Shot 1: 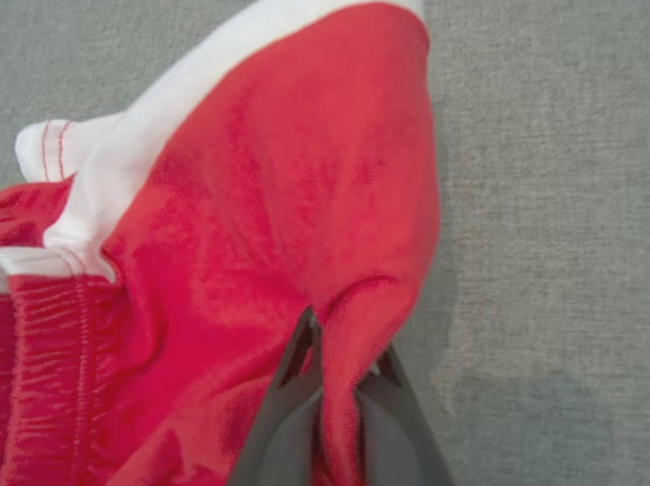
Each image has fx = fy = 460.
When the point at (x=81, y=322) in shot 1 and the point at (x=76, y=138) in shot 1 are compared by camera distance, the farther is the point at (x=76, y=138) in shot 1.
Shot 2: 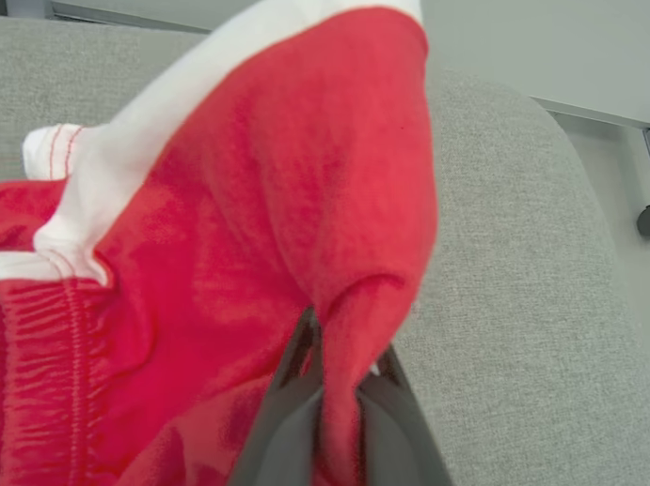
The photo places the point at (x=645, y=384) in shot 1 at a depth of 12cm.
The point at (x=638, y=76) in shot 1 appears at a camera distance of 14cm.
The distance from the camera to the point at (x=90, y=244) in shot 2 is 14cm.
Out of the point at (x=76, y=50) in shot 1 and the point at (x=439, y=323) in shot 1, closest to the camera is the point at (x=439, y=323) in shot 1.
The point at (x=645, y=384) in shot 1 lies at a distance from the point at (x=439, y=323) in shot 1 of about 5cm.
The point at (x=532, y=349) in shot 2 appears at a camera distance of 24cm.
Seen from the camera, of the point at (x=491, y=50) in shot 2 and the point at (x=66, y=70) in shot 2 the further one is the point at (x=491, y=50) in shot 2.
